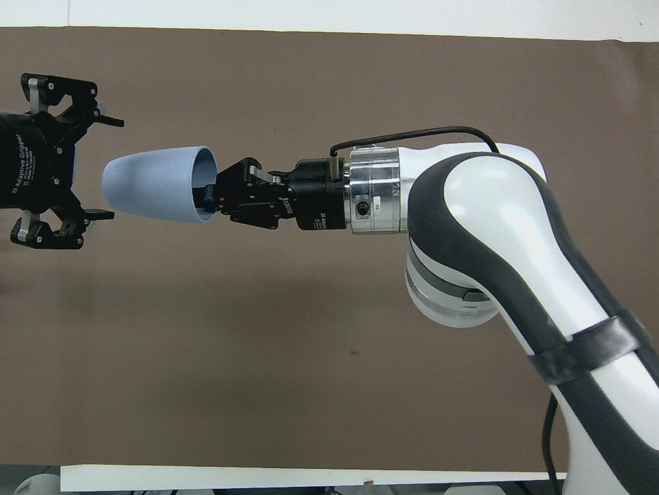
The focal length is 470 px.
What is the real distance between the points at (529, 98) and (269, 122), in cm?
49.2
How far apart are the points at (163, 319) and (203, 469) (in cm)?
27.2
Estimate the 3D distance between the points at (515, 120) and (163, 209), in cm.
72.5
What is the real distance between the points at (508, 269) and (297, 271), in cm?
55.4
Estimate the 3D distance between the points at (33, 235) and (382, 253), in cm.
61.0
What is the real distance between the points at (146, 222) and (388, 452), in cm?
59.1
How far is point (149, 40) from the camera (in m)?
0.882
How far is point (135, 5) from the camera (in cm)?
89.0
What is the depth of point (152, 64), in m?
0.882
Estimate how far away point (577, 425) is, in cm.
29.0
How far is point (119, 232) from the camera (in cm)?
85.1
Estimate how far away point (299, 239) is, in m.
0.852
